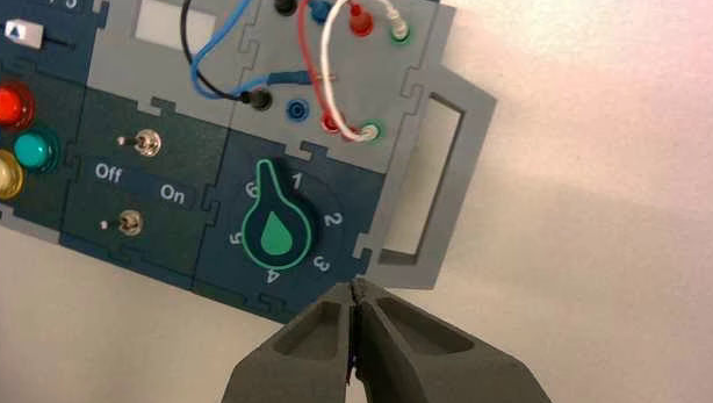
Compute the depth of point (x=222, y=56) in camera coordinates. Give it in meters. Around 0.298 m
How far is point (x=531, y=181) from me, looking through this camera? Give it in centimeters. Around 37.5 cm
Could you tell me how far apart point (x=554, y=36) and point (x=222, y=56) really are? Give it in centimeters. Around 23.3 cm
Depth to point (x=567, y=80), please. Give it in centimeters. Around 36.4 cm
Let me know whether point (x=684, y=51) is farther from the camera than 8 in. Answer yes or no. Yes
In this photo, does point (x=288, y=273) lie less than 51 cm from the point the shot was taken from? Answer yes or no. Yes
